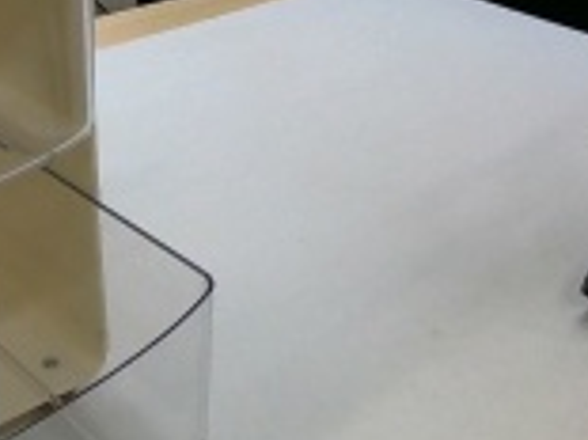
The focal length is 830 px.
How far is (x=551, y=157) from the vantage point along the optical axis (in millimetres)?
462

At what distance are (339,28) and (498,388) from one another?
36.7cm

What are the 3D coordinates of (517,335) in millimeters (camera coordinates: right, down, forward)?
(87, 46, 329)

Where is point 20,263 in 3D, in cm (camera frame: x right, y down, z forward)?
(-9.5, 1.5, 28.1)

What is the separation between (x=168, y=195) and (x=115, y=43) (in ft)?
0.677

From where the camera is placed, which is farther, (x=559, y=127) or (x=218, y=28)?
(x=218, y=28)

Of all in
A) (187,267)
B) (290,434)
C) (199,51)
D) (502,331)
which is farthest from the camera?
(199,51)

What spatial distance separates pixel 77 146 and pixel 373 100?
307mm

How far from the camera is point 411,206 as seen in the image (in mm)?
403

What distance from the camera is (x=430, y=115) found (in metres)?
0.493

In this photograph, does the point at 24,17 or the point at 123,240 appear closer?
the point at 24,17

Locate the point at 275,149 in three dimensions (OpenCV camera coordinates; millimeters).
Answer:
(-11, -37, 441)

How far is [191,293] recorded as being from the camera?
0.212 m

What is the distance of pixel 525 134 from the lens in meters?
0.481

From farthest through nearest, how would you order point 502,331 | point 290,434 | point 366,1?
point 366,1, point 502,331, point 290,434

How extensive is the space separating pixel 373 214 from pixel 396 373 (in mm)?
110

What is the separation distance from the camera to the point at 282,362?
30.2 cm

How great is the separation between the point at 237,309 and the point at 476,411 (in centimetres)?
9.8

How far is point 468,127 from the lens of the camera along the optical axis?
0.485 metres

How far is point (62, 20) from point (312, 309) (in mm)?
174

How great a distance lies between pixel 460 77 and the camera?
54.5 cm

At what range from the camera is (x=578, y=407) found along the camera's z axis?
297 mm

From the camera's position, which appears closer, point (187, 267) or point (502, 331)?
point (187, 267)
